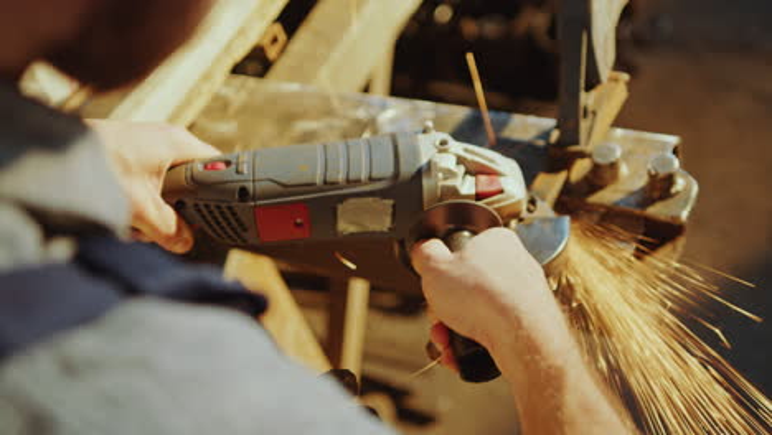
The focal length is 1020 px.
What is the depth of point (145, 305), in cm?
55.6
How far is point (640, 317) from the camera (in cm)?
95.3
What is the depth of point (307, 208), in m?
0.90
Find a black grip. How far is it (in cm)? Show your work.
Position in the image: (467, 346)
Edge pixels: (454, 233), (477, 381)
Apparent size = sqrt((477 - 454)^2 + (381 - 233)^2) = 150 px
Real size ≈ 12.0 cm
Distance from the camera = focal length * real size / apparent size = 1020 * 12.0 / 150 = 81.6 cm
